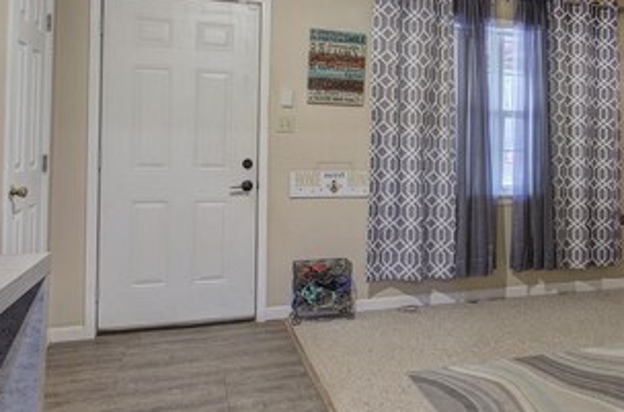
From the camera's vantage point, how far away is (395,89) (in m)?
3.63

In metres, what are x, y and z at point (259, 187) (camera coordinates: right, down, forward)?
(-0.30, -0.13, 3.61)

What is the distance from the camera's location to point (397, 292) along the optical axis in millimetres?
3885

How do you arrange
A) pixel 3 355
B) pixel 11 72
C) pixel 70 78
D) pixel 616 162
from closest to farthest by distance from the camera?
pixel 3 355 < pixel 11 72 < pixel 70 78 < pixel 616 162

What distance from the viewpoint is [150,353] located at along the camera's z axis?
10.6ft

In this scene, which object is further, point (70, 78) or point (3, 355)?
point (70, 78)

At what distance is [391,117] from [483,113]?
687 millimetres

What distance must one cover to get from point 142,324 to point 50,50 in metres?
1.68

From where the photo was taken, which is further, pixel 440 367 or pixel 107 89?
pixel 107 89

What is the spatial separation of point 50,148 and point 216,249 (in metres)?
1.09

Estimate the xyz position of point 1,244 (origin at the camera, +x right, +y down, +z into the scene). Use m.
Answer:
(-1.26, 0.14, 2.55)

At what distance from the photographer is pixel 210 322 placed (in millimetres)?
3678

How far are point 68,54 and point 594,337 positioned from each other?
3.52 metres

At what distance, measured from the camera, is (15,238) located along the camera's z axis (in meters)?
2.75

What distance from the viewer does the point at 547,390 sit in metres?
2.56

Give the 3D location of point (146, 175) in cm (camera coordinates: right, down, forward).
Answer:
(-96, -21, 352)

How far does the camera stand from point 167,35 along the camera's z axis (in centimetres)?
342

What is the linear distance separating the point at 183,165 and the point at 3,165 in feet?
3.80

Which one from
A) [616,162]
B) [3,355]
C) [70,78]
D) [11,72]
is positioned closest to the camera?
[3,355]

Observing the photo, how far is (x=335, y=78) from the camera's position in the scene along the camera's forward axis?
11.8 feet

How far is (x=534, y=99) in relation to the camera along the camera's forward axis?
377 cm

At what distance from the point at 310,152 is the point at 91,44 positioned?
1.43 metres

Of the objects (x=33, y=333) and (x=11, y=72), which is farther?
(x=11, y=72)
